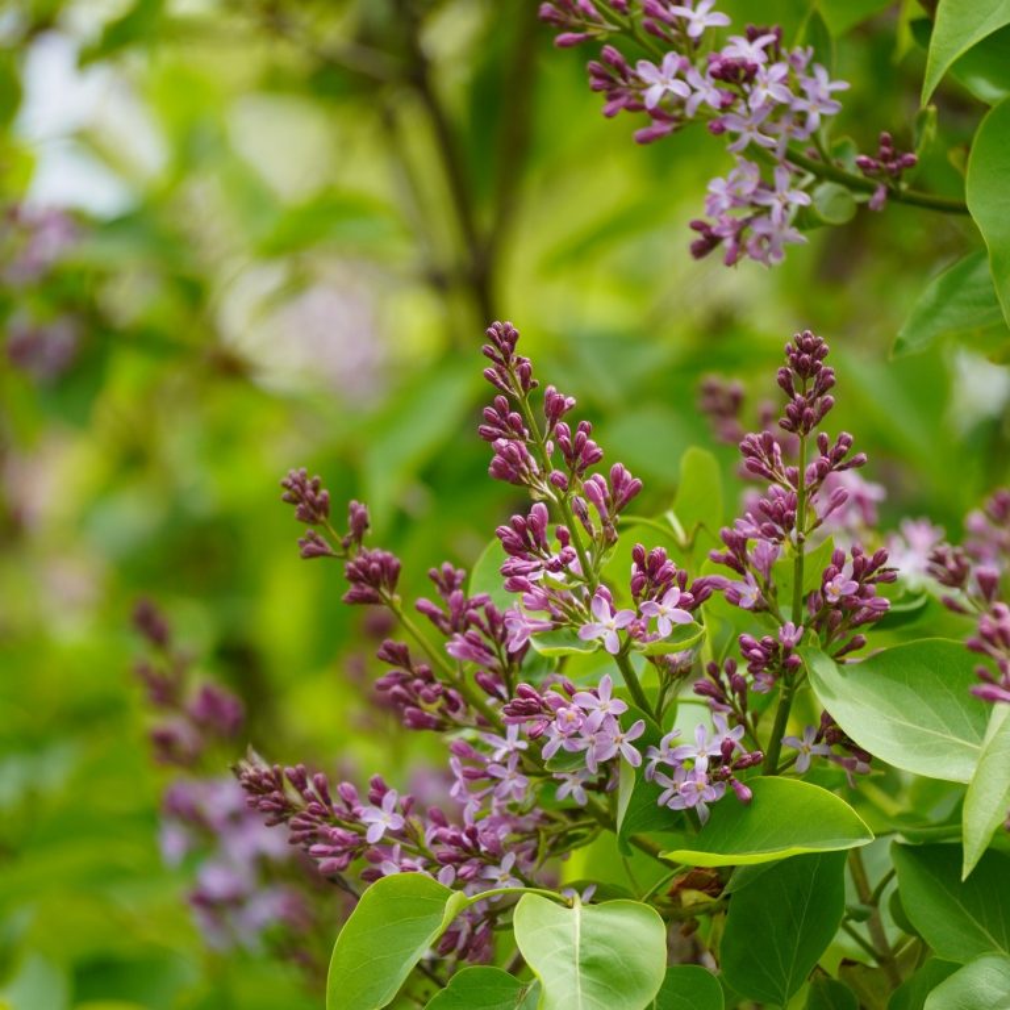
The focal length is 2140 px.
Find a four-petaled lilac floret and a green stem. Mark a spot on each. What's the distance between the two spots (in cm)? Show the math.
Four-petaled lilac floret: pixel (606, 624), depth ≈ 58.5 cm
Green stem: pixel (794, 614), depth ≈ 60.4 cm
Offset in the image plane ≈ 5.4 cm
Depth offset = 60.4 - 58.5 = 1.9 cm
Total distance = sqrt(offset in the image plane^2 + depth offset^2) = sqrt(5.4^2 + 1.9^2) = 5.7 cm
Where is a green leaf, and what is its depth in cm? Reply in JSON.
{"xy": [771, 826], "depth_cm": 57.8}
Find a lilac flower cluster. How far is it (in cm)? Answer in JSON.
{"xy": [789, 545], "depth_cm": 60.3}
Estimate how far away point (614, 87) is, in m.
0.67
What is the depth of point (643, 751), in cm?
59.8
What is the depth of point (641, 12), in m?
0.67
